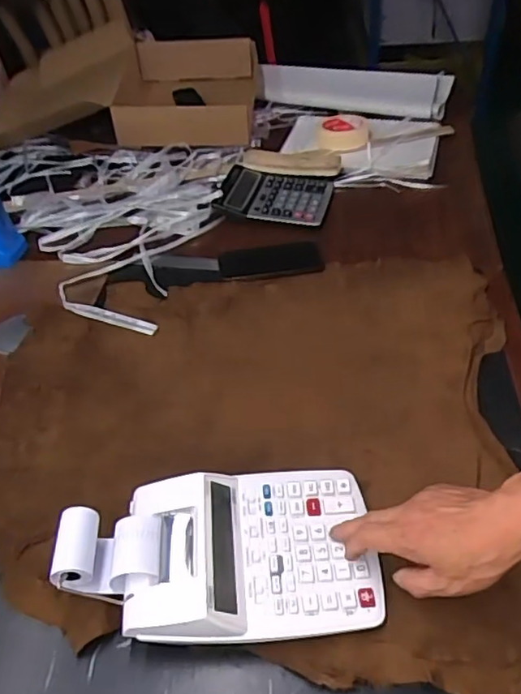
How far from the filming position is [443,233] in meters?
0.992

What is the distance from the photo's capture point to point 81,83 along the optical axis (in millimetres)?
1526

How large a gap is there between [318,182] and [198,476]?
0.702 m

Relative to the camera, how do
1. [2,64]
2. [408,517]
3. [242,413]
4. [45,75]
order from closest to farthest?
[408,517] → [242,413] → [45,75] → [2,64]

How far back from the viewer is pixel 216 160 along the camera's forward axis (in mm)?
1201

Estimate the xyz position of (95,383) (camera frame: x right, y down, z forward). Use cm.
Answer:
(-20.9, 4.7, 75.3)

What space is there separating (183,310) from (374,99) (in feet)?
2.685

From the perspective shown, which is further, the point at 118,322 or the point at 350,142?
the point at 350,142

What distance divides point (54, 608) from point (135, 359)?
0.326 m

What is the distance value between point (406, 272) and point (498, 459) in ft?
1.196

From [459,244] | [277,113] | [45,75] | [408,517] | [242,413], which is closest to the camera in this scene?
[408,517]

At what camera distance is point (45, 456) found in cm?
66.8

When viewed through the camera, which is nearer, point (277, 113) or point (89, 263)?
point (89, 263)

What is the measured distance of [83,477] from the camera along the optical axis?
63.5 cm

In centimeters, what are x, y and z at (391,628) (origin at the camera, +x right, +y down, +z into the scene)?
(11.2, 24.1, 49.5)

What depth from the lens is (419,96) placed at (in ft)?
4.489

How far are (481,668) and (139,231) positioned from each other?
0.819m

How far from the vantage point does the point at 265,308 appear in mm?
829

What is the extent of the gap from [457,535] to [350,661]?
0.482ft

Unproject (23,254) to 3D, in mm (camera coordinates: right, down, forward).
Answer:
(-409, -158, 1035)

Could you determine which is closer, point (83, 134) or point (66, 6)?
point (83, 134)

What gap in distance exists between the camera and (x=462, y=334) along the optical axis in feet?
2.539

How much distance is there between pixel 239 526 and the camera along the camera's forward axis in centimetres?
55.6
